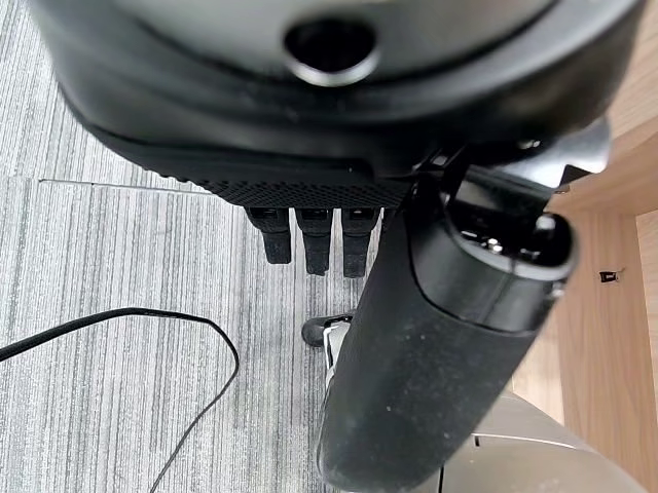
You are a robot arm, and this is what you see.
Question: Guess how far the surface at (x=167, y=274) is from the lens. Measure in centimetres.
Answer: The surface at (x=167, y=274) sits about 54.8 centimetres away.

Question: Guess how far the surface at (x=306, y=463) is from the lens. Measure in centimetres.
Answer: The surface at (x=306, y=463) sits about 54.9 centimetres away.

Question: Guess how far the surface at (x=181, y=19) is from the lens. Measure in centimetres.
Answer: The surface at (x=181, y=19) sits about 4.2 centimetres away.

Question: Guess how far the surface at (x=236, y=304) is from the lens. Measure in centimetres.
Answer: The surface at (x=236, y=304) sits about 56.4 centimetres away.

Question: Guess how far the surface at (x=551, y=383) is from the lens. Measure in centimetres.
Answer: The surface at (x=551, y=383) sits about 58.2 centimetres away.

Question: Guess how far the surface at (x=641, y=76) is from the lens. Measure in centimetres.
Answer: The surface at (x=641, y=76) sits about 32.4 centimetres away.

